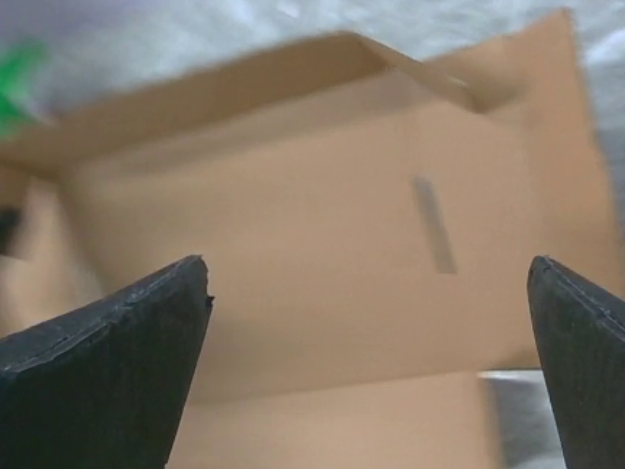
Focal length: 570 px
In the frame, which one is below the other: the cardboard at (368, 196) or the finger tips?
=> the finger tips
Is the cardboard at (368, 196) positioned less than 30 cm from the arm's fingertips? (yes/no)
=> yes
